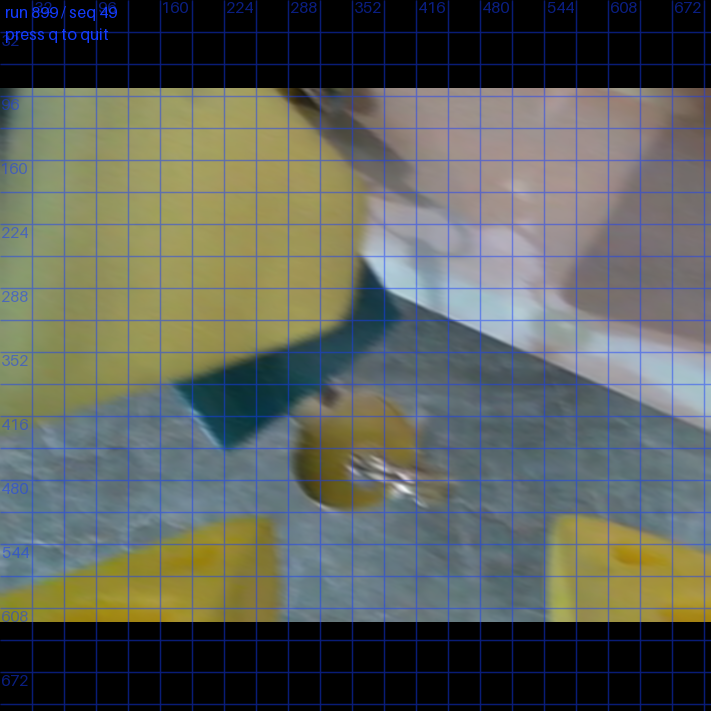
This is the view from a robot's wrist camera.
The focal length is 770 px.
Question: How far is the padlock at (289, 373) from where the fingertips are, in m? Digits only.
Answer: 0.028

